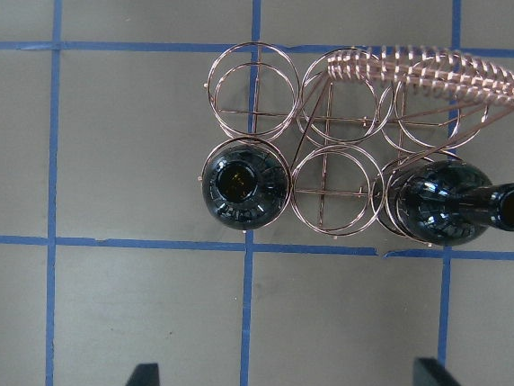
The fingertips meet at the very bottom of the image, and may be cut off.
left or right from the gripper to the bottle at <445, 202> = right
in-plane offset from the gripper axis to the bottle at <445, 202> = right 134 millimeters, then up 54 millimeters
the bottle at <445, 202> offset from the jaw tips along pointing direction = 162 millimeters
